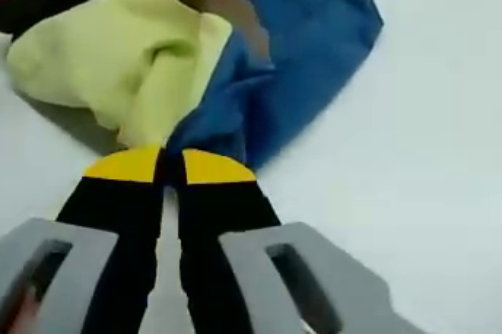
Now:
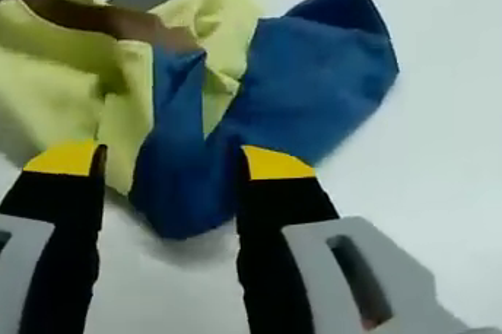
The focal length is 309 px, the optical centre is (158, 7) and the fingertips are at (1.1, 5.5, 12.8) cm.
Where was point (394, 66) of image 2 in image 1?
[378, 18]
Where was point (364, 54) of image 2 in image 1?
[347, 7]
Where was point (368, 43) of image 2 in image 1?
out of view
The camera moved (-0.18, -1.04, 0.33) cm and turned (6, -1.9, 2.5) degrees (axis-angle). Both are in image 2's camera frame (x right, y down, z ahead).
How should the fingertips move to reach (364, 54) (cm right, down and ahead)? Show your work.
Match in image 1: (347, 7)
Lens distortion: too large to triangulate
Depth ≈ 17.0 cm
Right of the camera ≈ 13.6 cm
Down from the camera ≈ 3.1 cm
Offset = (right, down, depth) - fingertips = (13.6, 3.1, 17.0) - (1.1, 5.5, 12.8) = (12.5, -2.4, 4.2) cm
Between the fingers? no
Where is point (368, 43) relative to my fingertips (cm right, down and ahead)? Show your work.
Match in image 1: out of view, so can't triangulate
Depth ≈ 17.4 cm
Right of the camera ≈ 14.3 cm
Down from the camera ≈ 2.4 cm
Offset = (right, down, depth) - fingertips = (14.3, 2.4, 17.4) - (1.1, 5.5, 12.8) = (13.2, -3.1, 4.6) cm
Between the fingers? no
